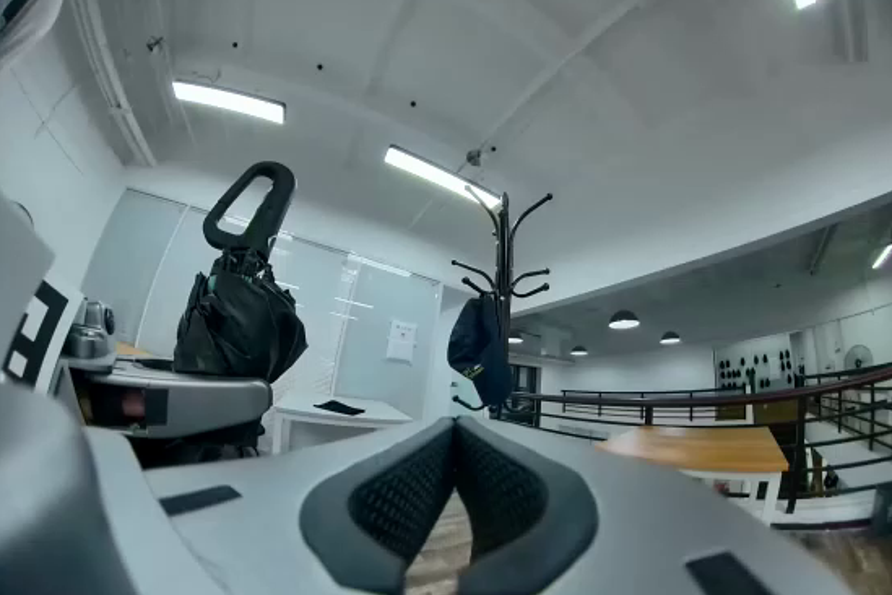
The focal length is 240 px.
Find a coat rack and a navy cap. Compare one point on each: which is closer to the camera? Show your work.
Coat rack: pixel (504, 288), depth ≈ 74.9 cm
Navy cap: pixel (475, 345), depth ≈ 65.3 cm
Compare the depths: 65.3 < 74.9
Answer: navy cap
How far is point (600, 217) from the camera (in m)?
2.727
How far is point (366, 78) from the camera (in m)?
2.088
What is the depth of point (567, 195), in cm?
300.7
